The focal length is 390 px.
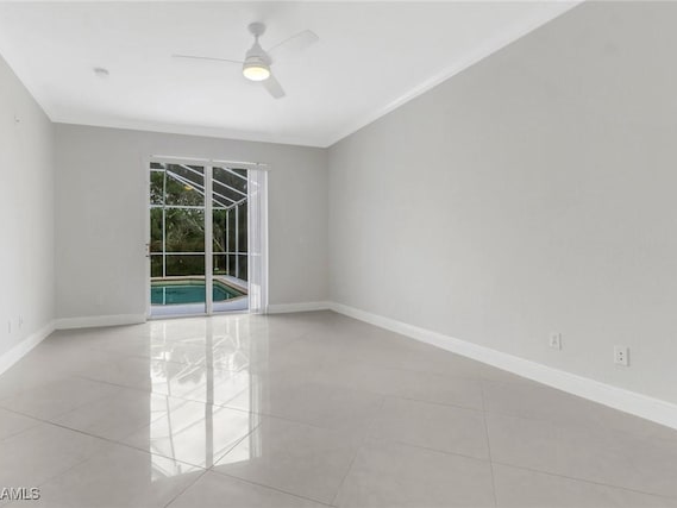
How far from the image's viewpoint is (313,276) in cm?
624

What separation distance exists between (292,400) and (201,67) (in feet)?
10.1

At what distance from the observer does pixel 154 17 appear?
2.87 meters

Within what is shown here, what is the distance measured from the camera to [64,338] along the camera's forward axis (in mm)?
4390

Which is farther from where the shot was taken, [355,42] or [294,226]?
[294,226]

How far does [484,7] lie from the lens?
2793mm

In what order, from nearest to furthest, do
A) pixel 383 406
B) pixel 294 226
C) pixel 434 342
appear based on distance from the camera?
pixel 383 406, pixel 434 342, pixel 294 226

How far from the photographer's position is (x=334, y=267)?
611cm

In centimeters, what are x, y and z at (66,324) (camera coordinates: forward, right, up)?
(494, -343, -88)

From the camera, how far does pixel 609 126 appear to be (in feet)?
8.05

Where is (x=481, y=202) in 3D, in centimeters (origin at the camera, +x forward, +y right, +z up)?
(341, 124, 45)

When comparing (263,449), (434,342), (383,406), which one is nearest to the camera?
(263,449)

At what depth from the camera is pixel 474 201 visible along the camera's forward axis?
137 inches

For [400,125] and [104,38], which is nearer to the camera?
[104,38]

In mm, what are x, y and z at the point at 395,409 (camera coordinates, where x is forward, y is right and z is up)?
(2413, 351, -958)

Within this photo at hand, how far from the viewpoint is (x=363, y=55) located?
344 cm

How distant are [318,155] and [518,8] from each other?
3.82m

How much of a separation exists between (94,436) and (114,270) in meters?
3.60

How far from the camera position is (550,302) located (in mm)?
2836

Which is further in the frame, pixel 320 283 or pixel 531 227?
pixel 320 283

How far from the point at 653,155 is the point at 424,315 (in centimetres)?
243

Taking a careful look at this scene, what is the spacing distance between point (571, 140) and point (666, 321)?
49.9 inches

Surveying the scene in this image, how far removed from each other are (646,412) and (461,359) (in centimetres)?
140
